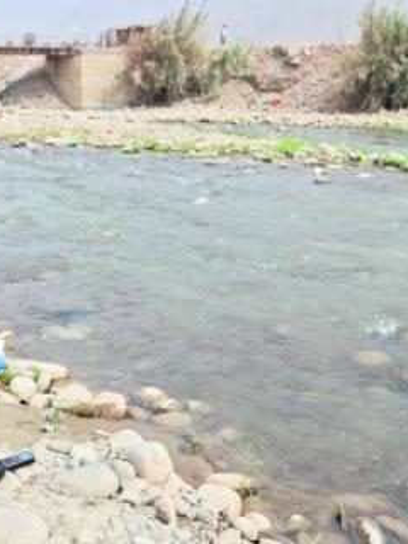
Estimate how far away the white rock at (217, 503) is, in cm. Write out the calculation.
Opposite edges: (197, 488), (242, 510)
True span ≈ 27.7 cm
Span in pixels = √((242 − 197)² + (510 − 488)²) = 50 px
Focal length ≈ 760 px
Depth = focal length × true span ÷ span in pixels = 760 × 27.7 ÷ 50 = 421.0 cm
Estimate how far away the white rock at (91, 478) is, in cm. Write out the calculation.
Opposite edges: (59, 487), (118, 477)
True span ≈ 31.5 cm
Span in pixels = √((118 − 59)² + (487 − 477)²) = 60 px
Depth = focal length × true span ÷ span in pixels = 760 × 31.5 ÷ 60 = 399.0 cm
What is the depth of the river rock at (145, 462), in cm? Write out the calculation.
Opposite edges: (123, 457), (171, 457)
True span ≈ 27.0 cm
Span in pixels = 171 − 123 = 48 px
Depth = focal length × true span ÷ span in pixels = 760 × 27.0 ÷ 48 = 427.5 cm
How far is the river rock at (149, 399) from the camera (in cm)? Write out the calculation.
Opposite edges: (134, 393), (167, 400)
True span ≈ 26.2 cm
Span in pixels = √((167 − 134)² + (400 − 393)²) = 34 px
Depth = focal length × true span ÷ span in pixels = 760 × 26.2 ÷ 34 = 585.6 cm
